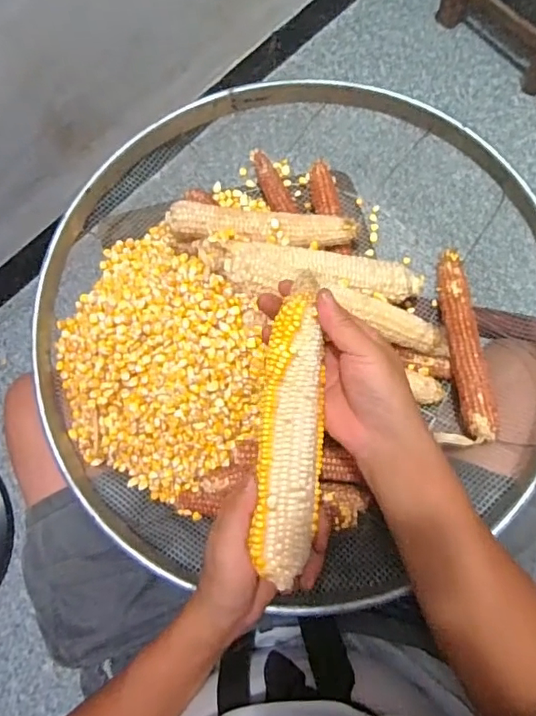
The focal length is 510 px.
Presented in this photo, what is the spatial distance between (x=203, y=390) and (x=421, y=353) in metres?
0.22

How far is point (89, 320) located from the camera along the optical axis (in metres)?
0.52

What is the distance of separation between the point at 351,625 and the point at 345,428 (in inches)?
7.59

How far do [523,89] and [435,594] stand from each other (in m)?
1.03

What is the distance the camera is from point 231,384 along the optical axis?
49.2 centimetres

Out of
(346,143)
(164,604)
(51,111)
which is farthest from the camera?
(346,143)

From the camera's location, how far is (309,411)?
394 mm

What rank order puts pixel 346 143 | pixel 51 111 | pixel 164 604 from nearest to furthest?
pixel 164 604, pixel 51 111, pixel 346 143

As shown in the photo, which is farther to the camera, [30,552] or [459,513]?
[30,552]

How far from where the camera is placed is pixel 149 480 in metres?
0.51

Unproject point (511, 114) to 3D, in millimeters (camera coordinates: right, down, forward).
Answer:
(486, -485, 1021)

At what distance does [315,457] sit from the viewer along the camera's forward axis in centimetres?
40.3

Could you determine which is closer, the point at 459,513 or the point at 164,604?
the point at 459,513

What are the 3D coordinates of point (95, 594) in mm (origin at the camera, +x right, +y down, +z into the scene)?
(-159, 217, 471)

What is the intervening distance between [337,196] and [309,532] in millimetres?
369

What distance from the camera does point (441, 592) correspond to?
1.229 ft

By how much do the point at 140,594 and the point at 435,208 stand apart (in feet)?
2.79

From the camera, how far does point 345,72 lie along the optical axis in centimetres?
104.8

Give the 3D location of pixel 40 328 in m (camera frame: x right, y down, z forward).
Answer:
(-0.228, -0.030, 0.513)

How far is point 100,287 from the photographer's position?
54.5cm

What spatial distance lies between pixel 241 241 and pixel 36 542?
358mm

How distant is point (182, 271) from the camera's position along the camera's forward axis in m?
0.52

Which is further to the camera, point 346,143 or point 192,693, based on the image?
point 346,143
